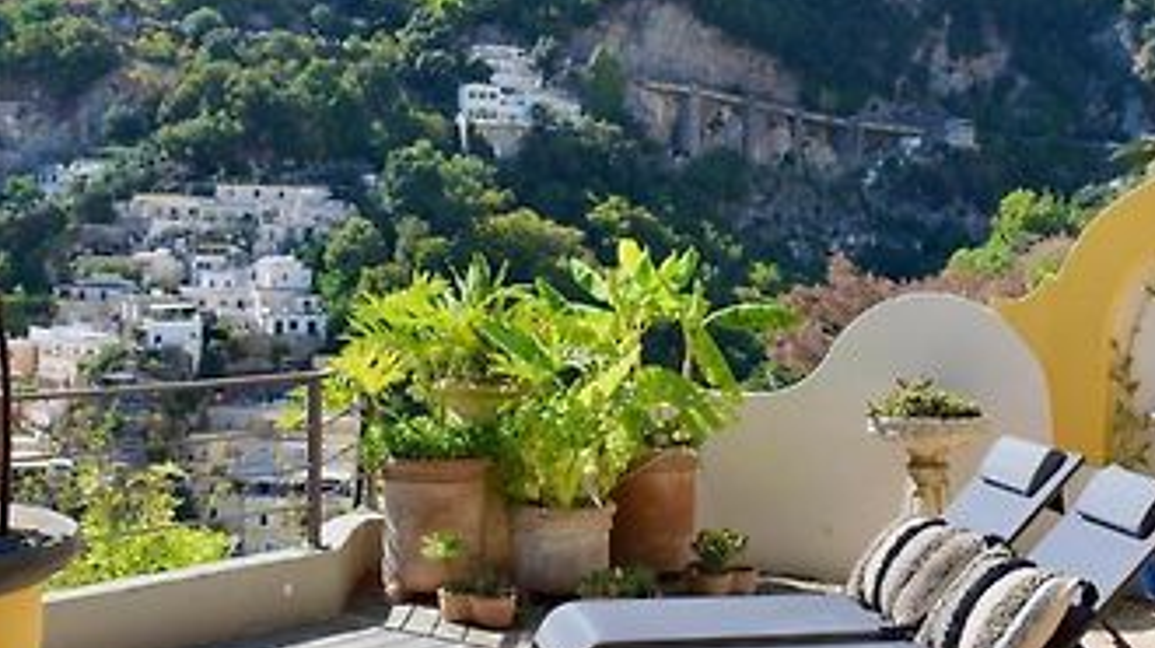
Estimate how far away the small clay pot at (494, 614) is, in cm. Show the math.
Edges: (470, 611), (518, 611)
Actual size ≈ 18.3 cm
Size in the image = 518 - 470 = 48 px
Focal length ≈ 1940 px
Depth = focal length * actual size / size in the image = 1940 * 18.3 / 48 = 739.6 cm
